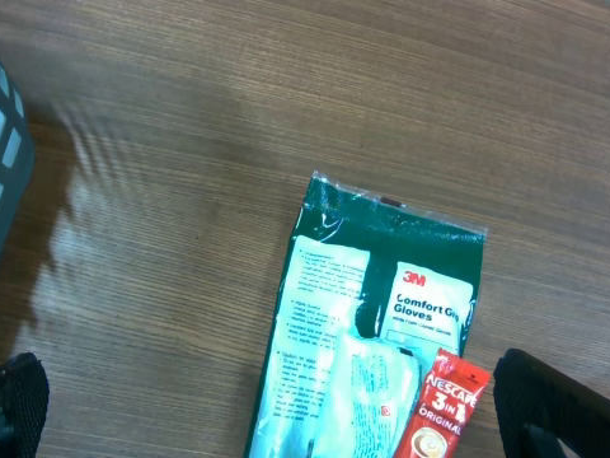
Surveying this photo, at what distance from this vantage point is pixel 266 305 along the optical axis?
10.95 inches

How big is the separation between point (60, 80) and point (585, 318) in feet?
1.40

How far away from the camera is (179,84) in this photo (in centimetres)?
29.9

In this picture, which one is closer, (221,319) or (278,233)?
(221,319)

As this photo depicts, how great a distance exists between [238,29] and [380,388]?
10.85 inches

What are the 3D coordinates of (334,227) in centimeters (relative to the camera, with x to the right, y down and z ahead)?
(2.0, -0.1, 28.7)

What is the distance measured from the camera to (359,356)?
0.24m

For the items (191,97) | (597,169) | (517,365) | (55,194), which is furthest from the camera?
(597,169)

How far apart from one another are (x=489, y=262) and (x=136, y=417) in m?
0.27

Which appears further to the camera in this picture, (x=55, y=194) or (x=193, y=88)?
(x=193, y=88)

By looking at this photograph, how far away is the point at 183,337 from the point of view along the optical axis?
26.3 cm

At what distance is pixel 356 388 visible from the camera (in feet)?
0.77

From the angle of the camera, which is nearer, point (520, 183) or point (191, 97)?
point (191, 97)

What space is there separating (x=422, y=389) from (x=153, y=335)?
16.8 centimetres

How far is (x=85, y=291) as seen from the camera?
0.26 metres

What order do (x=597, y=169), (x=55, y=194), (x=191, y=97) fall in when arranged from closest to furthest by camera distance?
(x=55, y=194)
(x=191, y=97)
(x=597, y=169)

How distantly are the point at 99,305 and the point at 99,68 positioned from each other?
17.0 cm

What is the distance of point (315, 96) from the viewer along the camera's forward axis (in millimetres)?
319

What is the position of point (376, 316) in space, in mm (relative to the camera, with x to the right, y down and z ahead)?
(47, 58, 278)

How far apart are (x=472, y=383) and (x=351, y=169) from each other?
0.533 ft

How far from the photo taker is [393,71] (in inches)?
13.30

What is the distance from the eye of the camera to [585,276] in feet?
1.09

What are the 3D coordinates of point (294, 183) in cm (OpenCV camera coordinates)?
(-0.8, -3.3, 30.1)
